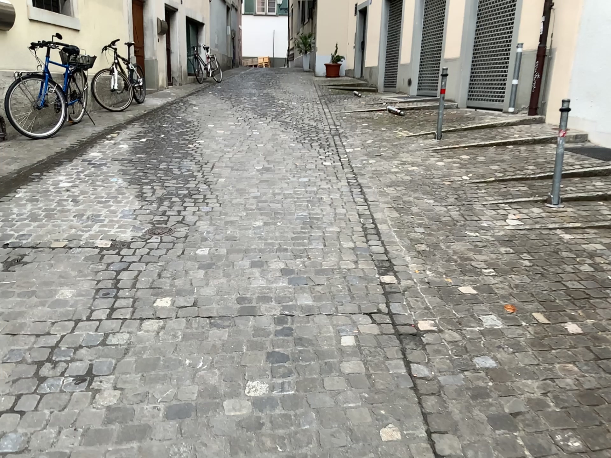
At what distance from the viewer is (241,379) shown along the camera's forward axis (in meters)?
2.06

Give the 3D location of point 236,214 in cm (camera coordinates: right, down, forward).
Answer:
(-48, -11, 380)

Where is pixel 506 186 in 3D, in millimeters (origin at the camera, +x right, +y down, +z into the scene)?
(1922, -404, 4746)

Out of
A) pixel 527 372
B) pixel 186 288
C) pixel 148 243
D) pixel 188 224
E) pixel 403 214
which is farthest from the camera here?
pixel 403 214

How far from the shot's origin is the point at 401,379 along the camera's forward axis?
2.08 metres

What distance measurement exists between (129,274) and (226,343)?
35.6 inches

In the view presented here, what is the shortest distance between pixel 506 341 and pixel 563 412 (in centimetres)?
47

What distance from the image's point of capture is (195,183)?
4.48m

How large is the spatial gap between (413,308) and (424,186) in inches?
89.3

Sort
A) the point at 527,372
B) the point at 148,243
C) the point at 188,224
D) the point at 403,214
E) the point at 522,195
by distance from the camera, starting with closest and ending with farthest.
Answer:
1. the point at 527,372
2. the point at 148,243
3. the point at 188,224
4. the point at 403,214
5. the point at 522,195

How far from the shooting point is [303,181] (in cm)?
468

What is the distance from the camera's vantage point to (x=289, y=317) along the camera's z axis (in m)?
2.50

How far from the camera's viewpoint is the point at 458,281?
290 centimetres

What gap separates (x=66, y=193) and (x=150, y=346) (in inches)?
93.9

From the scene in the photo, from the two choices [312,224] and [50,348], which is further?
[312,224]

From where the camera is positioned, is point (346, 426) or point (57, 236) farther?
point (57, 236)

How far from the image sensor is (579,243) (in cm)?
348

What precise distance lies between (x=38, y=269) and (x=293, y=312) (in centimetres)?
152

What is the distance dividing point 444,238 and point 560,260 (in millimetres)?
732

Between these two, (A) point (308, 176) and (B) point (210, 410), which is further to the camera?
(A) point (308, 176)

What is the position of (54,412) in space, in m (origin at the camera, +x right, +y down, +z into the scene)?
(-0.90, 0.67, 1.86)

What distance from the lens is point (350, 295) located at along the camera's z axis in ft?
8.89

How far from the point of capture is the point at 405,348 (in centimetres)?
228
